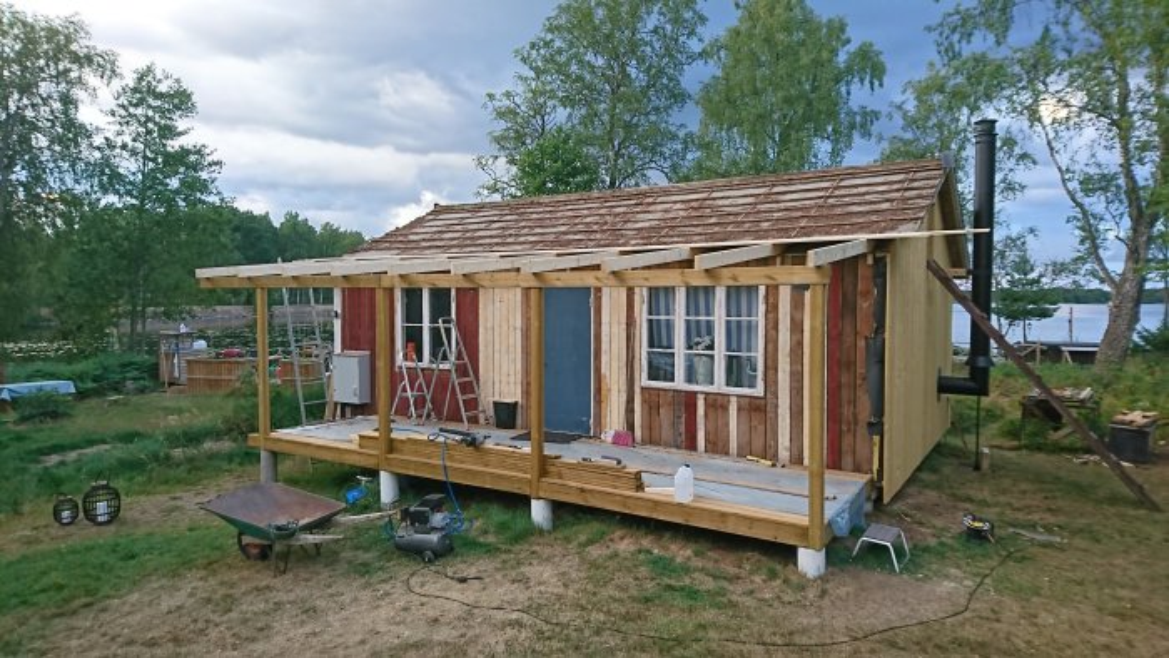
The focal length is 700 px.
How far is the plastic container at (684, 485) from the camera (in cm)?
573.8
